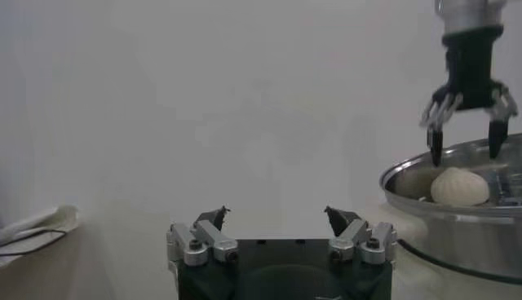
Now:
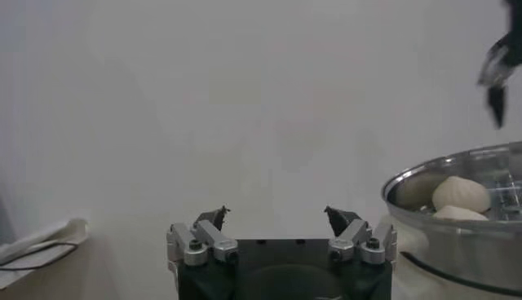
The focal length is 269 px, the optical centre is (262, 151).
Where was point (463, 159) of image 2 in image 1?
[463, 150]
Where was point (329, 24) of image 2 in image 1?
[330, 13]
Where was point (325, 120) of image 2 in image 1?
[323, 110]
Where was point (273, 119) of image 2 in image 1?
[271, 108]
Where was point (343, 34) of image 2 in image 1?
[344, 23]
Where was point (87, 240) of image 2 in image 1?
[78, 228]
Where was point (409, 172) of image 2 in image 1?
[409, 163]
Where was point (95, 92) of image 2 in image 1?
[88, 76]
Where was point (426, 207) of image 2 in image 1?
[424, 198]
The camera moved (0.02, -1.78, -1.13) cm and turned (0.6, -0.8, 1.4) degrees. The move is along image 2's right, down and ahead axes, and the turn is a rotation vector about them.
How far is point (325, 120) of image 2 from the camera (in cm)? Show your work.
Match in image 1: (323, 110)
Lens distortion: small
Without the rotation = (323, 110) rotated by (-0.6, 0.8, -1.4) degrees = (326, 111)
Disparity in y = 111 − 120 = -9 px, too small to triangulate
Estimated depth ≈ 63.7 cm
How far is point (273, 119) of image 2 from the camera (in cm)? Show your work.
Match in image 1: (271, 108)
Lens distortion: small
Without the rotation = (271, 108) rotated by (-0.6, 0.8, -1.4) degrees = (274, 111)
Disparity in y = 111 − 119 = -8 px, too small to triangulate
Estimated depth ≈ 63.9 cm
